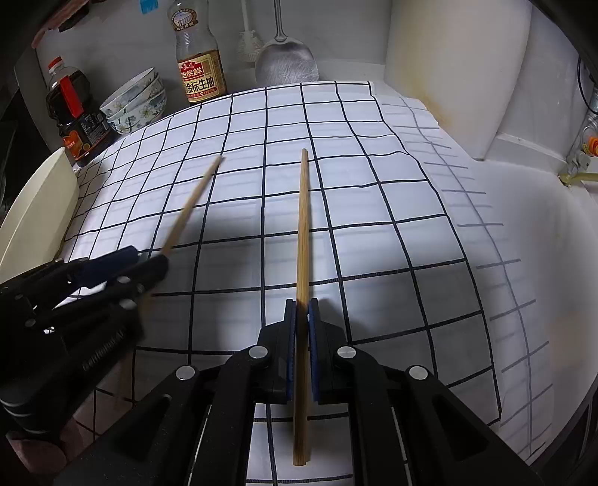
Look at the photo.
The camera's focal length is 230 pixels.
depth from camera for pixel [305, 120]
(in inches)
9.3in

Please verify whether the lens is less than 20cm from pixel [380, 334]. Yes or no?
yes

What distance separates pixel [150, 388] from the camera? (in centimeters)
10.5cm

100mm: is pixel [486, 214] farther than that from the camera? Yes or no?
yes

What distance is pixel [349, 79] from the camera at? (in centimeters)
33.5cm

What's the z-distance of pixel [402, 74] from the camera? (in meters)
0.269m

